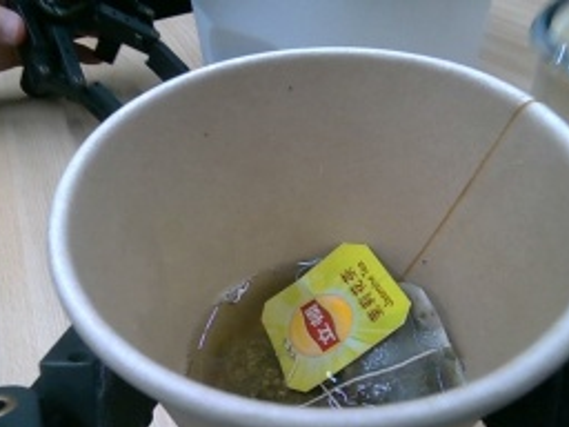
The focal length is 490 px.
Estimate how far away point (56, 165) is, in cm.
33.9
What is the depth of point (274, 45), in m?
0.268
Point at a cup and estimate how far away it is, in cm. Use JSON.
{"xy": [245, 27], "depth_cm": 27.6}
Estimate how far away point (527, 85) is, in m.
0.370
